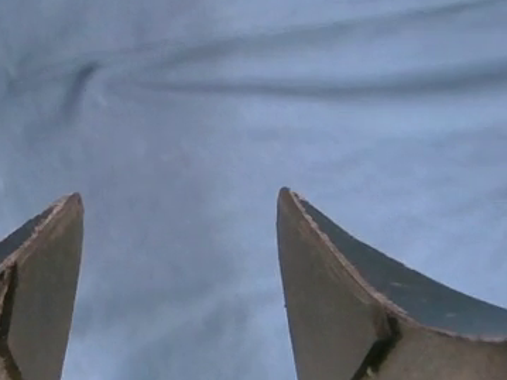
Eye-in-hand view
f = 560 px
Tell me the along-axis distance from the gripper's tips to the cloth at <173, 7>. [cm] Something like 13.1 centimetres.
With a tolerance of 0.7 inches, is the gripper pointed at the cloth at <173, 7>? no
